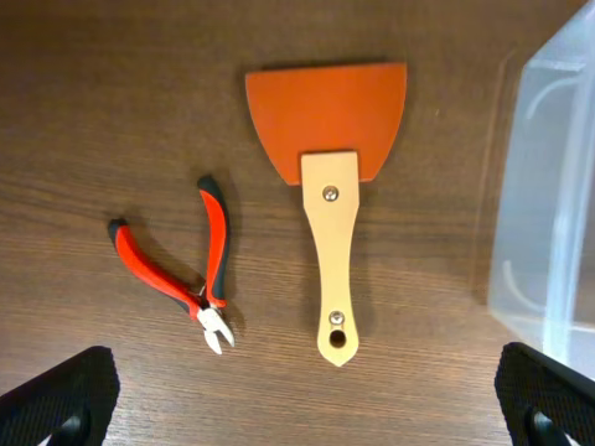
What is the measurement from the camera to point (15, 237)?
0.279 metres

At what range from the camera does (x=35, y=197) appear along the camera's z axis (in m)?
0.278

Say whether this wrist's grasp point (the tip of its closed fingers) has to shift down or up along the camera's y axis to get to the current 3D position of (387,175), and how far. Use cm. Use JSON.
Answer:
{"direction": "up", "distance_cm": 6.4}

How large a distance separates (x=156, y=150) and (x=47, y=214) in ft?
0.288

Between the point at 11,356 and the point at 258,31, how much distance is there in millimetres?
275

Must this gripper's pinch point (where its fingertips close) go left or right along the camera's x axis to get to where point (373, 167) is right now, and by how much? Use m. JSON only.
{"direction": "right", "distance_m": 0.044}

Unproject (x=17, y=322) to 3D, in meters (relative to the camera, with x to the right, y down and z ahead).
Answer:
(-0.191, 0.068, 0.278)

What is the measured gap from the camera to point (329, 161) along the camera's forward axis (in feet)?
0.792

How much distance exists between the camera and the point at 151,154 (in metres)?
0.270

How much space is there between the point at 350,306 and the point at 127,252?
14.4 cm

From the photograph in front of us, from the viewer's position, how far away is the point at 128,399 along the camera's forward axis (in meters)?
0.270

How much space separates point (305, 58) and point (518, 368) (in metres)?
0.227

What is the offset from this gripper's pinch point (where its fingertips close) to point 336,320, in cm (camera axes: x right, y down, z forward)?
(2.2, 2.5, 14.9)

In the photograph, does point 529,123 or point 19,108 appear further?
point 19,108

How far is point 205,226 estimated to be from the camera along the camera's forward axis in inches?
10.47

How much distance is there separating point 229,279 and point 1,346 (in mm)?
166

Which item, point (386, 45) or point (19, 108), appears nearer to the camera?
point (386, 45)

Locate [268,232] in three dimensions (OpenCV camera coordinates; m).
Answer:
(-0.019, 0.006, 0.262)

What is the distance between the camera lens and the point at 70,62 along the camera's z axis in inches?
10.87

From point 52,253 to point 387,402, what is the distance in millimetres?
243

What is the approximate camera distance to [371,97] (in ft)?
0.795

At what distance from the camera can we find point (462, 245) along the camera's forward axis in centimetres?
25.0

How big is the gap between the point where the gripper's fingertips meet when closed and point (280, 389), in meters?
0.182

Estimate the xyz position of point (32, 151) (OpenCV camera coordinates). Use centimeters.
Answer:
(-18.0, -4.9, 27.8)

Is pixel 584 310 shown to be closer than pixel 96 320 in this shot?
Yes
